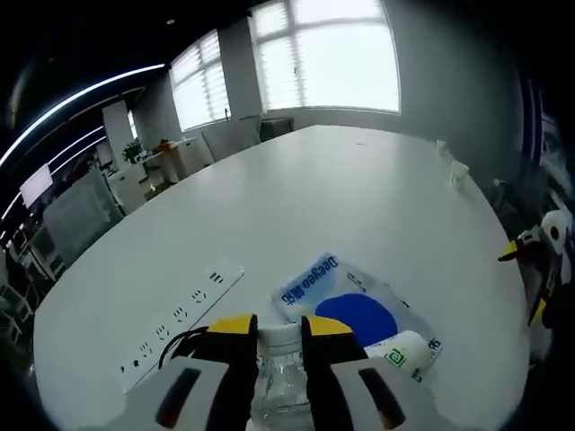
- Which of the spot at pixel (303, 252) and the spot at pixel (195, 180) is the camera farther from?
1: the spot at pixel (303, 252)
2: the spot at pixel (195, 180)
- 2: the spot at pixel (195, 180)
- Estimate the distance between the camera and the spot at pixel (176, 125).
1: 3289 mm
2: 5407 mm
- 1: 3289 mm
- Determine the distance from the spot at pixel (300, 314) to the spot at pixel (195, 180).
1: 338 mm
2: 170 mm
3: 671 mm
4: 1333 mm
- 3: 671 mm
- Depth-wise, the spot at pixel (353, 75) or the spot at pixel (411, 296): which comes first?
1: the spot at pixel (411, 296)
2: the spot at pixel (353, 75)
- 1: the spot at pixel (411, 296)
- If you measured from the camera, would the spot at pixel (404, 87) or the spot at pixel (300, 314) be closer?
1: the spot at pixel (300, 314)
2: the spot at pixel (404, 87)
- 1: the spot at pixel (300, 314)
